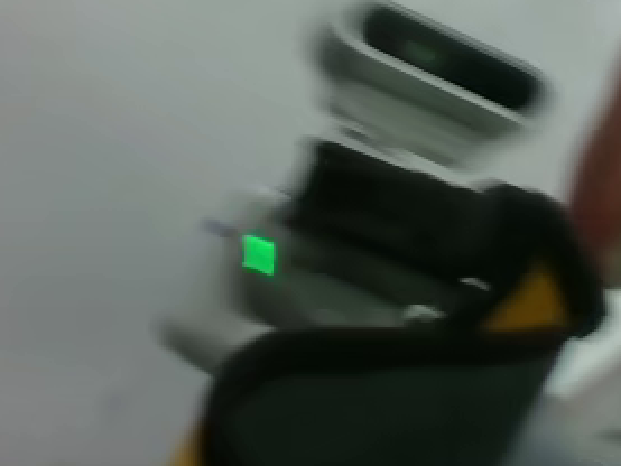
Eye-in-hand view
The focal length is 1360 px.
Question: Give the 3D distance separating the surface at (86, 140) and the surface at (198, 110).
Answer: approx. 11 cm

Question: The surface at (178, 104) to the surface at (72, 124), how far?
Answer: approx. 10 cm

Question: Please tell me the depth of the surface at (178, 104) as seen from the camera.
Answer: approx. 131 cm

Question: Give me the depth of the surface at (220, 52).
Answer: approx. 132 cm

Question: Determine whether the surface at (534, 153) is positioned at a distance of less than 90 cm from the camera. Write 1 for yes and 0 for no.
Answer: 0

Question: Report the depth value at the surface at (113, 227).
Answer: approx. 130 cm

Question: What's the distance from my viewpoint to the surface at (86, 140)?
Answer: approx. 129 cm

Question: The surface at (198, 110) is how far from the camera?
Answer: approx. 132 cm

